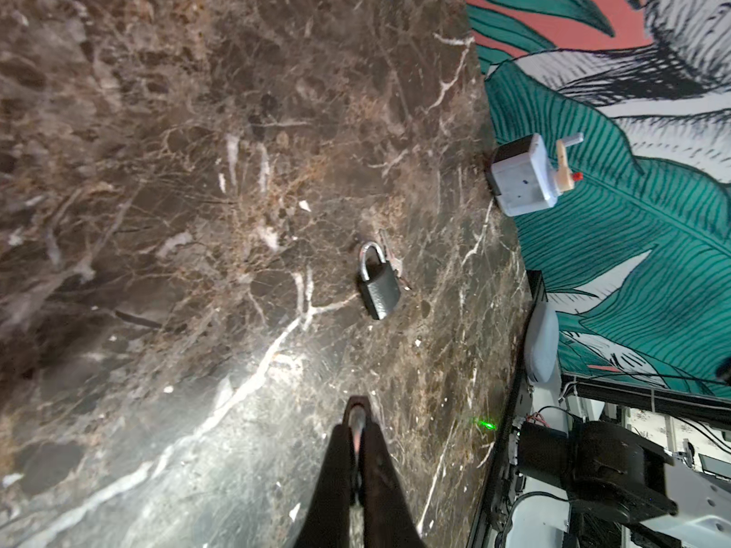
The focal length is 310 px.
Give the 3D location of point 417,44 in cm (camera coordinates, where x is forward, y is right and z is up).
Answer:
(28.1, 4.8, 20.0)

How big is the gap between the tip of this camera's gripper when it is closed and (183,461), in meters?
0.09

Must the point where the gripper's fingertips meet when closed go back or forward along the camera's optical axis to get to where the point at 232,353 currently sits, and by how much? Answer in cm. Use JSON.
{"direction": "forward", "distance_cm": 5.3}

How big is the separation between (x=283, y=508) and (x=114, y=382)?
111mm

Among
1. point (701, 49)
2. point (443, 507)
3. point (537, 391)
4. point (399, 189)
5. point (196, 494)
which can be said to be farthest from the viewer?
point (537, 391)

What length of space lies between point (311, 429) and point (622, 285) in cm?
60.7

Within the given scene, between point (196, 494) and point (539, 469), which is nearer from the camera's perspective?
point (196, 494)

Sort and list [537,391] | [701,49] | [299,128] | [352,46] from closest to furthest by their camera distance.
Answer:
[299,128]
[352,46]
[701,49]
[537,391]

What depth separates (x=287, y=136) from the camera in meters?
0.17

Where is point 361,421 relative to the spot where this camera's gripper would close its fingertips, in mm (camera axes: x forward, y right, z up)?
(90, 1, -34)

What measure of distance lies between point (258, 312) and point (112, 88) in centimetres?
10.5

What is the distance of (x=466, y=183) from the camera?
362 mm

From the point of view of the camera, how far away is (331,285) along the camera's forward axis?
19.8cm

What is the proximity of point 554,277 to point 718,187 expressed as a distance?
24.4 centimetres

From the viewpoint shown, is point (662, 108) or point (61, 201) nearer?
point (61, 201)

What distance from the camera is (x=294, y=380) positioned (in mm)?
176

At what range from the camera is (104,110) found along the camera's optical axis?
110 mm

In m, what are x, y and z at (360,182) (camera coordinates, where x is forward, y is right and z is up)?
(0.220, -0.004, 0.062)

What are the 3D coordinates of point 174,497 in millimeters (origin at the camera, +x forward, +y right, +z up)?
(129, -81, -88)

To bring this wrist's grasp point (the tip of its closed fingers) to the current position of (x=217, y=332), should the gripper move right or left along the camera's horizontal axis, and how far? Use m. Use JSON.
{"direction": "left", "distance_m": 0.065}

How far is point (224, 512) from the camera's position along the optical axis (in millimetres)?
145

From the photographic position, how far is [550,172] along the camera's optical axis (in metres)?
0.39

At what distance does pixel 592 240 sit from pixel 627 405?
374 millimetres

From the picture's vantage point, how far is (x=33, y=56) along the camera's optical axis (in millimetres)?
96

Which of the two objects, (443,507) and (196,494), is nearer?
(196,494)

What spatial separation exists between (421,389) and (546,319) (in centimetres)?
36.3

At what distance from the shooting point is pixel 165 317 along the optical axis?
0.414 feet
